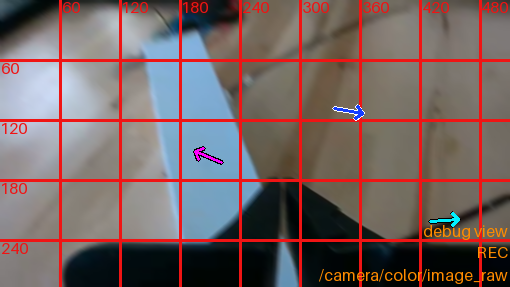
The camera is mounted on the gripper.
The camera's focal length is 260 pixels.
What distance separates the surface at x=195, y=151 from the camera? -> 16 cm
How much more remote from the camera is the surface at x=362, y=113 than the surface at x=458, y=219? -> 6 cm
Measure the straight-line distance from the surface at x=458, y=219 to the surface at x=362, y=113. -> 12 cm
